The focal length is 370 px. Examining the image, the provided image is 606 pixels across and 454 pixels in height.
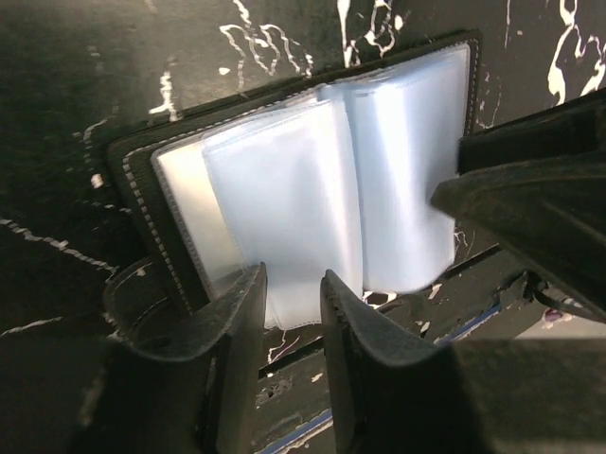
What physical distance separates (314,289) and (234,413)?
77mm

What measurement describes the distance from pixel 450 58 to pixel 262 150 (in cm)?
8.7

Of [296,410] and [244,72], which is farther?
[296,410]

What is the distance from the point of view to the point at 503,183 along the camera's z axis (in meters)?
0.126

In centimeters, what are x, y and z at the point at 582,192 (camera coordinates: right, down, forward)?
(8.8, -1.1, 11.3)

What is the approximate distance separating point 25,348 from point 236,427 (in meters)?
0.074

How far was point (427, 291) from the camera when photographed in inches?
9.45

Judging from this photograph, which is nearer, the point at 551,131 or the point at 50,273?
the point at 50,273

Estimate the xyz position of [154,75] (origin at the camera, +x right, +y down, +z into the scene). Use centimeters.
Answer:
(-4.0, -4.4, 10.5)

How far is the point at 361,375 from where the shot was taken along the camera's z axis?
0.067 m

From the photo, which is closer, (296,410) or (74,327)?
(74,327)

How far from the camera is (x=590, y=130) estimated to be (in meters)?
0.142

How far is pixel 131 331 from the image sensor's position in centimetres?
13.6

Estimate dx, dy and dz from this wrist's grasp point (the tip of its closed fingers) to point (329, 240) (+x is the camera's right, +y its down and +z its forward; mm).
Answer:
(16, -14, 3)

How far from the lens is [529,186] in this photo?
0.121m

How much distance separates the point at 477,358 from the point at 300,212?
0.109m

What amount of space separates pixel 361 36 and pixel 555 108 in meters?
0.084

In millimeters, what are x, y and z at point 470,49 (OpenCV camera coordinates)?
(76, -79, 160)

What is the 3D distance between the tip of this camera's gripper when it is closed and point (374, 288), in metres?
0.051

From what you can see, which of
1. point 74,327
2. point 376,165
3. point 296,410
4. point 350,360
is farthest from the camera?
point 296,410

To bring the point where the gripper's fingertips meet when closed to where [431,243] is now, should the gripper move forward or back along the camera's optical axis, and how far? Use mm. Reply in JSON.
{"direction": "forward", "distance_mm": 20}

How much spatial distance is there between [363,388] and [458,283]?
0.219 m

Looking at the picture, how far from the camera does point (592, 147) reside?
145 millimetres

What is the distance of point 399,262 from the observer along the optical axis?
0.167 metres

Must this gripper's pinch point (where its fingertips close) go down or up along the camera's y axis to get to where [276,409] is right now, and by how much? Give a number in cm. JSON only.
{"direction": "down", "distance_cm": 8.4}

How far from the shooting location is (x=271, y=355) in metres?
0.184

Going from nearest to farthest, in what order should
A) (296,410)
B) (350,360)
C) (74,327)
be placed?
(350,360)
(74,327)
(296,410)
